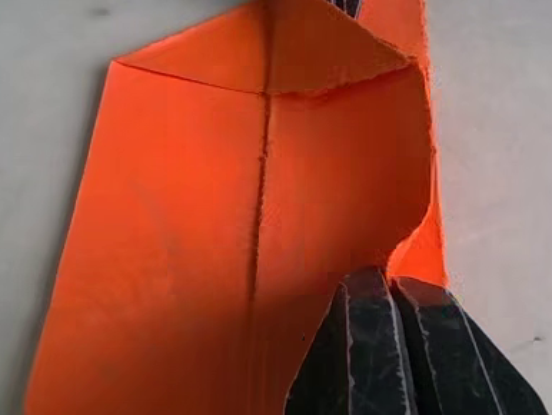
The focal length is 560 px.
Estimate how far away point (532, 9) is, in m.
0.154
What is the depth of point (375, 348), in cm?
7.0
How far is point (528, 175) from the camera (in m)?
0.127
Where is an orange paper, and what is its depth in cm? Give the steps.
Pixel: (262, 158)
Edges: (76, 208), (437, 178)
Size in the image = √((437 - 76)² + (208 - 178)²) = 362 px
Physical size ≈ 7.2 cm
Distance = focal length × physical size / size in the image = 560 × 7.2 / 362 = 11.1 cm
